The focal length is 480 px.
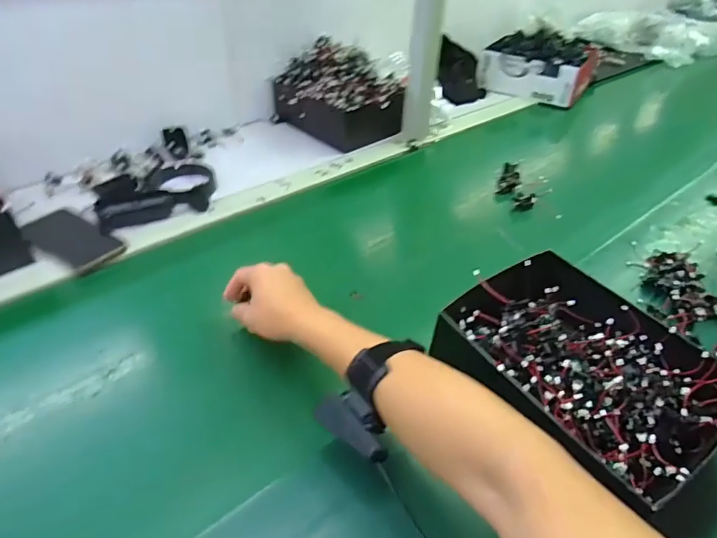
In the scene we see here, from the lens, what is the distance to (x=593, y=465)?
372 millimetres

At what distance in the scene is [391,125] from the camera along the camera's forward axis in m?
0.979

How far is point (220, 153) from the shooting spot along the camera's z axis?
0.908m

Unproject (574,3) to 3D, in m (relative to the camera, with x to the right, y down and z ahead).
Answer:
(0.694, -0.854, 1.556)

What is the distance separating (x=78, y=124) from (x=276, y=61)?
45.3 cm

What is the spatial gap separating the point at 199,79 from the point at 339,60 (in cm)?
28.7

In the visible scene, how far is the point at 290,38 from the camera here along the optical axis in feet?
3.145

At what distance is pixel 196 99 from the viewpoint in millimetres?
1017

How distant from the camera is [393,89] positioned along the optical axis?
936 mm

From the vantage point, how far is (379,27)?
3.046ft

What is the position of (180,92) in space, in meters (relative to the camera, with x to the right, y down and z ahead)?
(-0.372, -0.368, 1.012)

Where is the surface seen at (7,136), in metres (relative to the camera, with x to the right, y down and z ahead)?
(-0.702, -0.264, 0.968)

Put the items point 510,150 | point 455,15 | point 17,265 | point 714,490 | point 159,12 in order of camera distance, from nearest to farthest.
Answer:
1. point 714,490
2. point 17,265
3. point 159,12
4. point 510,150
5. point 455,15

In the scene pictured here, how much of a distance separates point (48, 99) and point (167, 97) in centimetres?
23.5

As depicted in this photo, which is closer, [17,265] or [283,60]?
[17,265]

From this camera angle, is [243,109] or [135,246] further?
[243,109]

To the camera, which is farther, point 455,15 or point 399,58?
point 455,15

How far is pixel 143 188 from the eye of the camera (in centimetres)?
76.7

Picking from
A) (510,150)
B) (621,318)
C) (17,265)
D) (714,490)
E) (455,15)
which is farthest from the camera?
(455,15)

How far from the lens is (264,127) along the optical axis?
1.006 m

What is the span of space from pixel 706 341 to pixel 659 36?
4.476 ft

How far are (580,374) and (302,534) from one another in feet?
0.932

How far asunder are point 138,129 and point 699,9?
7.689ft
